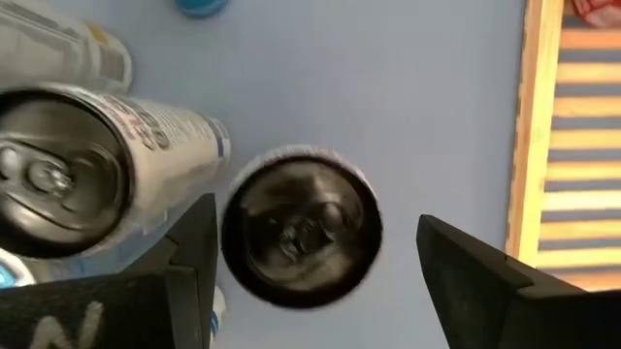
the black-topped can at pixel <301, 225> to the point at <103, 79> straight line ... 18 centimetres
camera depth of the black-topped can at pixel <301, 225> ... 10 centimetres
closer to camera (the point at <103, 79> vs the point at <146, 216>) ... the point at <146, 216>
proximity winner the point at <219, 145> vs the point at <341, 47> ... the point at <219, 145>
